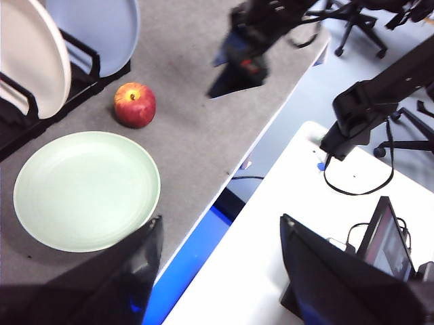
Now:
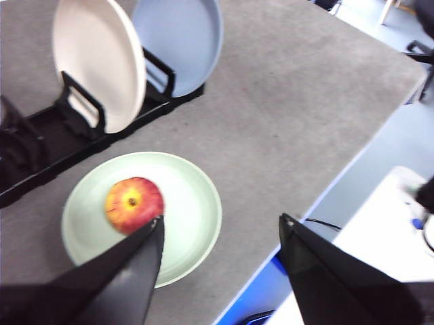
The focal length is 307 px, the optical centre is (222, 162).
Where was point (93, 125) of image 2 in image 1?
[25, 112]
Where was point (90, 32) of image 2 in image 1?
[8, 22]
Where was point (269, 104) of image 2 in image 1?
[195, 76]
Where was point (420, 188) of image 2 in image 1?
[323, 137]
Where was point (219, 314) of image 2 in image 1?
[167, 259]
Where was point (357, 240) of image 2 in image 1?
[275, 185]
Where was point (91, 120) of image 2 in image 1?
[21, 108]
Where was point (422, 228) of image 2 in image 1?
[324, 169]
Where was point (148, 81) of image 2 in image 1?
[73, 63]
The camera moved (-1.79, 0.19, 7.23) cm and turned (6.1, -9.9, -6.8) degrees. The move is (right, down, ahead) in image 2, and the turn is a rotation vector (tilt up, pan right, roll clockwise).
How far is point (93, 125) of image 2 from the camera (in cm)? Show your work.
In image 1: (25, 112)
Lens distortion: small
Without the rotation = (25, 112) rotated by (-6.1, 9.9, 6.8) degrees = (100, 130)
Disparity in x = 100 - 93 = 7 px, too small to triangulate
Depth: about 49.1 cm
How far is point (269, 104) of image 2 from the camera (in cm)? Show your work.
In image 1: (195, 76)
Lens distortion: small
Without the rotation = (195, 76) rotated by (-6.1, 9.9, 6.8) degrees = (256, 111)
Disparity in x = 256 - 269 = -13 px
Pixels from centre = 256 - 222 = 34 px
Depth = (focal length * move right - pixels from centre * move ahead) / disparity = (307 * (-1.79) - 34 * 7.23) / (-13) = (-549.53 - 245.82) / (-13) = -795.35 / (-13) = 61.2 cm
